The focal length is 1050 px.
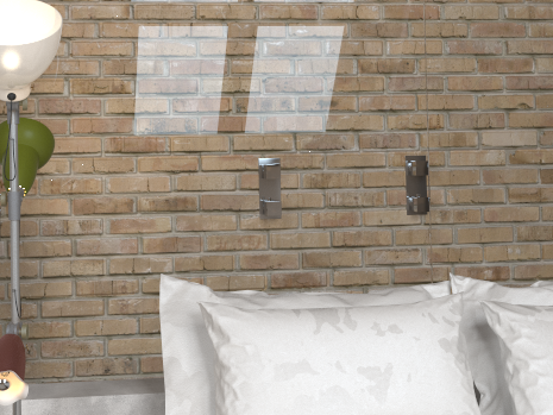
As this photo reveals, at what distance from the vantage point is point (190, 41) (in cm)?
320

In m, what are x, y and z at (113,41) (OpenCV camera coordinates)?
(-0.49, -0.50, 3.14)

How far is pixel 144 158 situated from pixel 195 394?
76 cm

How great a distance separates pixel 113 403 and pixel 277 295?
550mm

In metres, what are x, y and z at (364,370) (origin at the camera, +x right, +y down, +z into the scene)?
(0.22, 0.41, 2.72)

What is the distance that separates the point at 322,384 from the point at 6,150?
99 centimetres

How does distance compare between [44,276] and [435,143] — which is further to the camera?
[435,143]

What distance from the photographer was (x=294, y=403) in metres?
2.66

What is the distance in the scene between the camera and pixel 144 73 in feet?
10.4

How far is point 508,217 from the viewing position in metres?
3.44

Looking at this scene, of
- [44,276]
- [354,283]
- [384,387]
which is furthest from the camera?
[354,283]

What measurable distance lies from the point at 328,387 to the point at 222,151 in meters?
0.87

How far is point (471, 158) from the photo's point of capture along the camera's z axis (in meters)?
3.40

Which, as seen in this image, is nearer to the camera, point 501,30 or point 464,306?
point 464,306

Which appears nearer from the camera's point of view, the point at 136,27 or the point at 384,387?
the point at 384,387

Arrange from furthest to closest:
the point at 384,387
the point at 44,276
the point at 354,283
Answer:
the point at 354,283 > the point at 44,276 > the point at 384,387

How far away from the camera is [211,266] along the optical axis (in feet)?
10.6

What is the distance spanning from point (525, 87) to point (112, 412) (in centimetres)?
164

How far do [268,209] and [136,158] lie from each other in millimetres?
437

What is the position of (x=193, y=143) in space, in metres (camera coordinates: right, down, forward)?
(-0.25, -0.20, 3.21)

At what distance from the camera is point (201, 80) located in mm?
3206

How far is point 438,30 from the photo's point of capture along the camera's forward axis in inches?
132

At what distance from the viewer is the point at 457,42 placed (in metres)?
3.38
